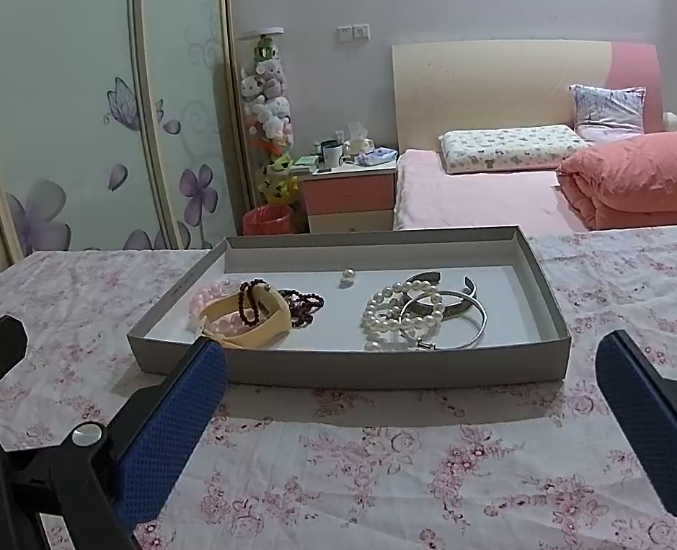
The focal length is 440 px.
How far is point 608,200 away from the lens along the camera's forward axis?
1014 millimetres

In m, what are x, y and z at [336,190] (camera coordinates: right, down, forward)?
(-0.013, -0.390, 2.048)

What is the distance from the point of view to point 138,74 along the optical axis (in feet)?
4.68

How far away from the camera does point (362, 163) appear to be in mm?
2040

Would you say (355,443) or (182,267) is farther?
(182,267)

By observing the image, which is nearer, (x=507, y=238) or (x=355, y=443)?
(x=355, y=443)

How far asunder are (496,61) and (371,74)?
0.64m

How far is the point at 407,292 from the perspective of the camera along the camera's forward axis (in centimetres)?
39.9

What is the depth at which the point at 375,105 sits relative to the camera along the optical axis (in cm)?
216.0

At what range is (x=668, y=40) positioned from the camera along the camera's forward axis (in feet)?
5.51

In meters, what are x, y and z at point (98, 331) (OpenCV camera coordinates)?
(-0.244, 0.064, 0.403)

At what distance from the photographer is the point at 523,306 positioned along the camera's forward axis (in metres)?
0.35

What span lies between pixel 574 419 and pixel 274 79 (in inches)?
82.97

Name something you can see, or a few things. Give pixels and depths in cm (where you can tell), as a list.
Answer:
- small pearl earring [347,276]: 43.5 cm
- shallow grey tray [342,366]: 28.5 cm
- pearl bracelet [388,316]
- dark bead bracelet [306,301]
- yellow band [248,319]

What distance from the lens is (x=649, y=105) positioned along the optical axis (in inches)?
70.32

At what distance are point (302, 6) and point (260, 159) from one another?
835 millimetres

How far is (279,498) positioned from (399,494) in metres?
0.07

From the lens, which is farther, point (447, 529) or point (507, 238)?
point (507, 238)
